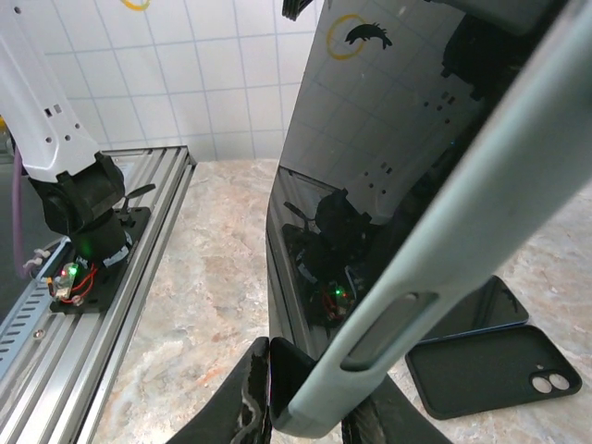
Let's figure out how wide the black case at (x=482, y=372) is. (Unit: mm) Approx. 75 mm
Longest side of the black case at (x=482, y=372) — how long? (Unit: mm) Approx. 150 mm
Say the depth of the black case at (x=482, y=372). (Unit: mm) Approx. 350 mm
